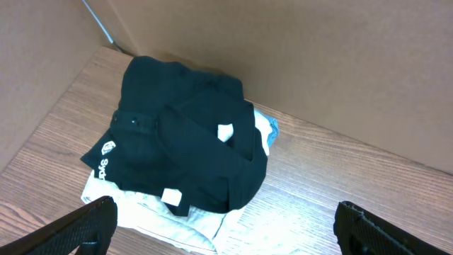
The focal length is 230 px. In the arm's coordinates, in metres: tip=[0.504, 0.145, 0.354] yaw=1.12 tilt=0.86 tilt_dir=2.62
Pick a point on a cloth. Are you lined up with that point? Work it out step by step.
Cloth: pixel (197, 233)
Where the gripper would land, going straight down: (210, 221)
Offset right in the image ≈ -0.020 m
Offset up in the image ≈ -0.018 m
Image right, in the arm's axes = (cos(yaw), sin(yaw)) = (cos(1.12), sin(1.12)) = (0.436, 0.900)
Image up, in the arm's axes = (-sin(yaw), cos(yaw)) = (-0.900, 0.436)
Move = offset right · image right + offset up · image up = -0.020 · (0.436, 0.900) + (-0.018) · (-0.900, 0.436) = (0.007, -0.026) m
Goal = tip + move = (0.504, 0.145) + (0.007, -0.026) = (0.511, 0.119) m
Distance to move = √(0.007² + (-0.026)²) = 0.027 m
Lined up (within 0.02 m)? 0.027 ≥ 0.02, so no
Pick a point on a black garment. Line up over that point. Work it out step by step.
Black garment: pixel (168, 154)
Where the gripper would land, going straight down: (210, 221)
Offset right in the image ≈ -0.063 m
Offset up in the image ≈ 0.084 m
Image right, in the arm's axes = (cos(yaw), sin(yaw)) = (cos(1.12), sin(1.12)) = (0.436, 0.900)
Image up, in the arm's axes = (-sin(yaw), cos(yaw)) = (-0.900, 0.436)
Move = offset right · image right + offset up · image up = -0.063 · (0.436, 0.900) + 0.084 · (-0.900, 0.436) = (-0.103, -0.020) m
Goal = tip + move = (0.504, 0.145) + (-0.103, -0.020) = (0.401, 0.125) m
Distance to move = √((-0.103)² + (-0.020)²) = 0.105 m
Already lined up (within 0.02 m)? 0.105 ≥ 0.02, so no
